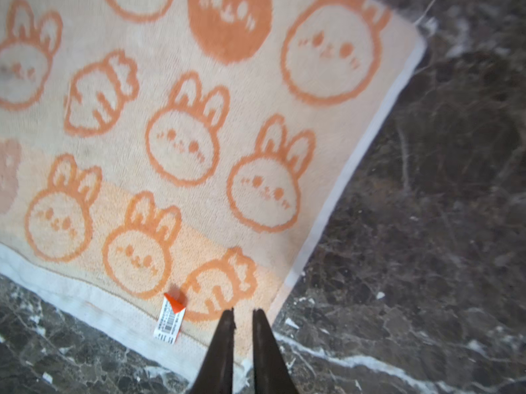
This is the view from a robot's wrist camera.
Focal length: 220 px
Would tapping the barcode label at (169, 321) from the left move it closer to the middle of the image?
Yes

Suppose a robot must pull the towel at (162, 128), not push it, so it lines up with the image centre. Which side of the towel at (162, 128) should the gripper hold, right or left?
Right

